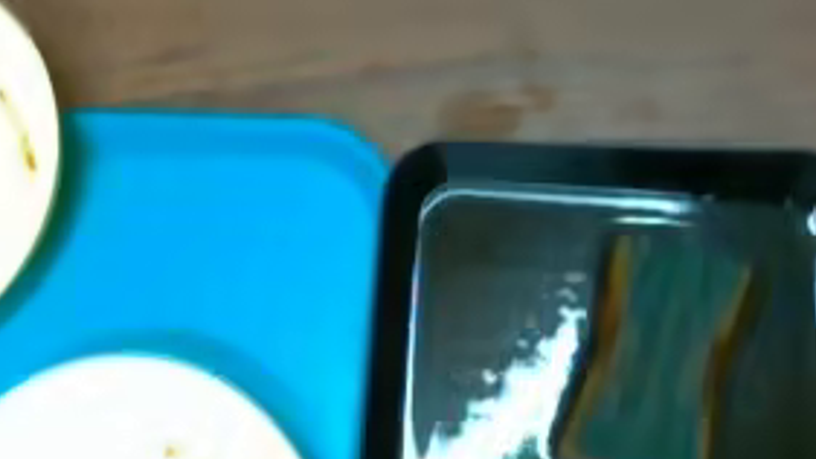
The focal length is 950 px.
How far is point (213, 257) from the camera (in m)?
0.427
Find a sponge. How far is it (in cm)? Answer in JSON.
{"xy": [654, 361], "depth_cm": 37.0}
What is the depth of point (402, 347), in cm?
39.4
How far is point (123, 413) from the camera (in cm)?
40.3
